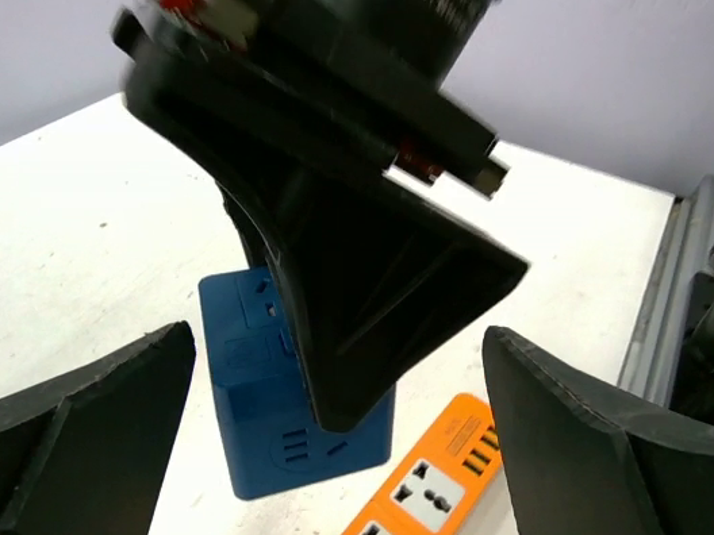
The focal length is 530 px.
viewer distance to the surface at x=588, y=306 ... 0.472 m
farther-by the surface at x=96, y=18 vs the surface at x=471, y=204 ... 0.123 m
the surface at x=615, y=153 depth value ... 0.660 m
